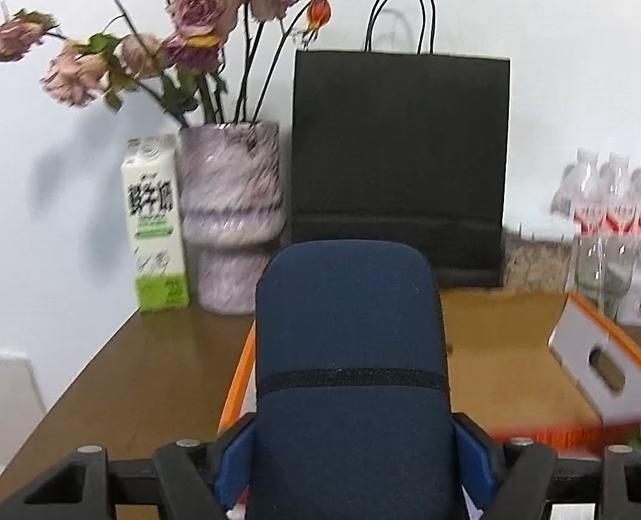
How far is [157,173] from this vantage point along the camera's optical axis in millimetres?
561

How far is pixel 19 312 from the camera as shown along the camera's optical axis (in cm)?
75.4

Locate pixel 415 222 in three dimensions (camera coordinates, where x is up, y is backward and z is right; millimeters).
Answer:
(47, -542, 114)

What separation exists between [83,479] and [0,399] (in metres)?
1.037

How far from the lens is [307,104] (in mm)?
515

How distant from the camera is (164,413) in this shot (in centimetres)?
38.5

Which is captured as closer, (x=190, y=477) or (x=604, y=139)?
(x=190, y=477)

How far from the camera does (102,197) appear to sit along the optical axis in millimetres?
678

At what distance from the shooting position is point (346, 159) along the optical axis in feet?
1.737

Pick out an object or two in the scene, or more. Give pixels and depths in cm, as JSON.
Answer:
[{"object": "red box", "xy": [537, 365], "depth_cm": 44.0}, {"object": "black paper bag", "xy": [400, 170], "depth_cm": 52.8}, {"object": "dark blue case", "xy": [352, 365], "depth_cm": 13.5}, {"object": "brown desk", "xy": [142, 365], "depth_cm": 46.8}, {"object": "milk carton", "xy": [155, 225], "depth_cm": 57.9}]

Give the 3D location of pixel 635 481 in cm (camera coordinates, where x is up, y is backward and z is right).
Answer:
(-4.5, -7.0, 6.6)

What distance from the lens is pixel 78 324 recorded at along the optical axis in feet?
2.459

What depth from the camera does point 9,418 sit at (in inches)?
32.64

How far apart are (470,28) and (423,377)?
59.4cm

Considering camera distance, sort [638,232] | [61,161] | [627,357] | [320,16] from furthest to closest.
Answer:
[61,161] > [638,232] > [320,16] > [627,357]

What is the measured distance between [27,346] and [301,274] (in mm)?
875

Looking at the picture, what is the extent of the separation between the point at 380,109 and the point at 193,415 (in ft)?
1.275

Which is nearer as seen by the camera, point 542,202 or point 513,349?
point 513,349
